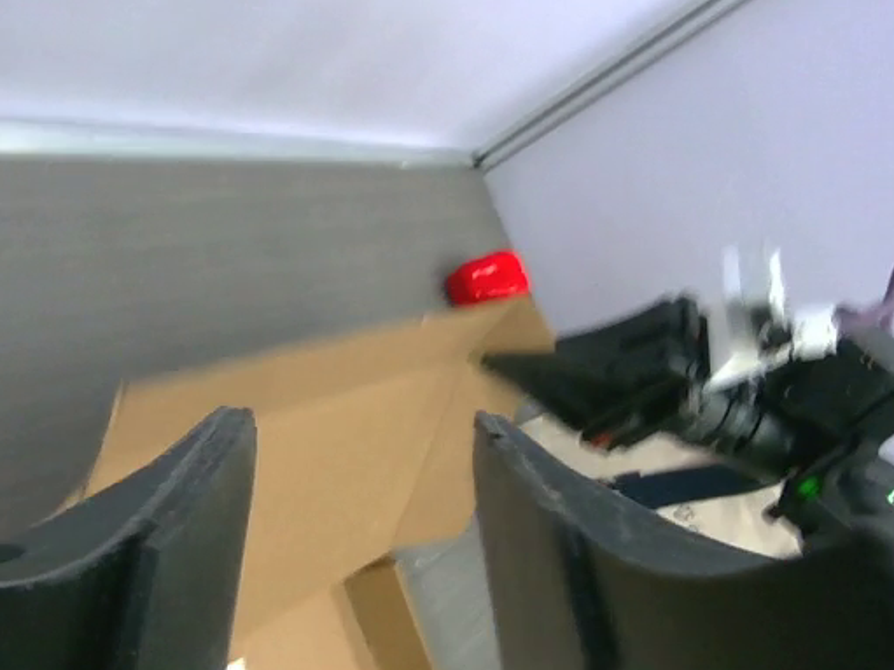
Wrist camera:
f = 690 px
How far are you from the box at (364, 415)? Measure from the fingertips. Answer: 250 mm.
